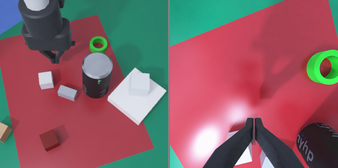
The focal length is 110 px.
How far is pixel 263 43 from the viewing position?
15.4cm

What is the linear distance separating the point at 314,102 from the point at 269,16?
14.9 centimetres

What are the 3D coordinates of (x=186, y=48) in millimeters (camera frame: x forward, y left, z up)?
(151, 97, 51)

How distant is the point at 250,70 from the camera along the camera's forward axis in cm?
15.9

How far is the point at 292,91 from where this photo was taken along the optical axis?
0.548 ft

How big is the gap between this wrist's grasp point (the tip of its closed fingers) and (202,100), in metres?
0.088

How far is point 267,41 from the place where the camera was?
0.505 ft

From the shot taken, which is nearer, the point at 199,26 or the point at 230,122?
the point at 199,26

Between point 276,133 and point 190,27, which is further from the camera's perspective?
point 276,133

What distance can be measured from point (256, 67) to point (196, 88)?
0.320ft

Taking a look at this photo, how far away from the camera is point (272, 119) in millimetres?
173

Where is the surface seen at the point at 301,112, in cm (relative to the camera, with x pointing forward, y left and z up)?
(17.3, -7.9, -4.7)

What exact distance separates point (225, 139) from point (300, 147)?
12.0cm

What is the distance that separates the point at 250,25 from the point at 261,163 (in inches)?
8.19

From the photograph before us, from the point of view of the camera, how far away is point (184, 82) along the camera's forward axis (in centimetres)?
15.8

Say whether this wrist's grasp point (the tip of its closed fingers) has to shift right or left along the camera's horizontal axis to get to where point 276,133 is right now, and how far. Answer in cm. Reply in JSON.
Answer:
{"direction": "right", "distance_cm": 3.8}

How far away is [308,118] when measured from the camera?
17.5 centimetres

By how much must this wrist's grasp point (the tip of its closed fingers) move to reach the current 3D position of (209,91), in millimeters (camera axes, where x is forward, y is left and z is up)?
(28, 68, 39)

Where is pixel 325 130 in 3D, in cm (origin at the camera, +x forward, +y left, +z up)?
(14.9, -10.1, -6.6)

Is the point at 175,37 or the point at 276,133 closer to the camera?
the point at 175,37

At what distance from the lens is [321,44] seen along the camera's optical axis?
15.8 cm

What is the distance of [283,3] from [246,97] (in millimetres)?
146

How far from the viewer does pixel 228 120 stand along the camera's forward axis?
0.170 m
